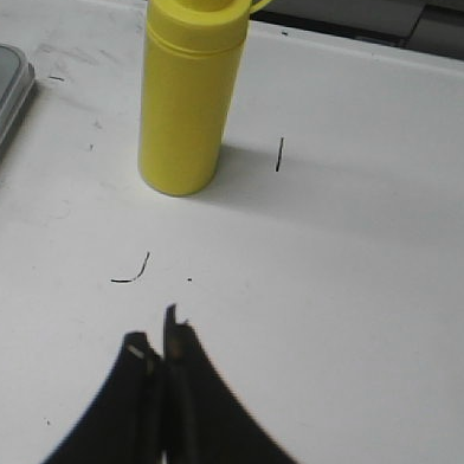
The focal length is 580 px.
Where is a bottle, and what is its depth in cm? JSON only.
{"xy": [199, 0], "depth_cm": 32.6}
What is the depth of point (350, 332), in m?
0.407
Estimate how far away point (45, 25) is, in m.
0.568
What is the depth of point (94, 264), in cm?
42.6
